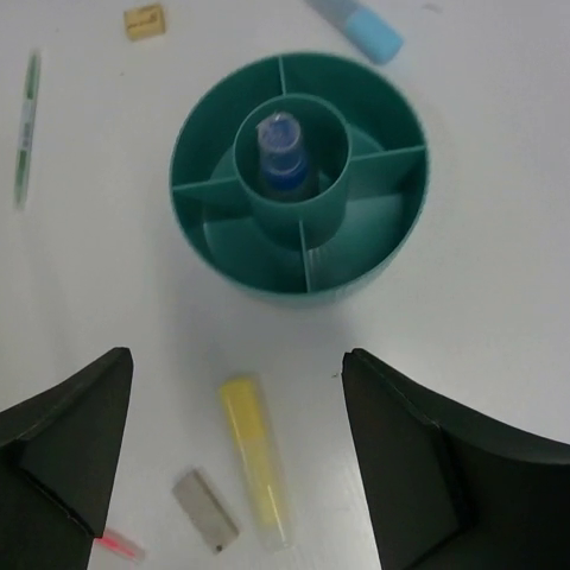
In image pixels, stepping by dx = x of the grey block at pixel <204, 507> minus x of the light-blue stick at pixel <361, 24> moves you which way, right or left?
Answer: left
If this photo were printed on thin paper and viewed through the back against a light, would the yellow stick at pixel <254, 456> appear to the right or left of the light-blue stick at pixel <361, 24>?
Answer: right
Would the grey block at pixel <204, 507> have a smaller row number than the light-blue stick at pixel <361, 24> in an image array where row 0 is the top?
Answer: no
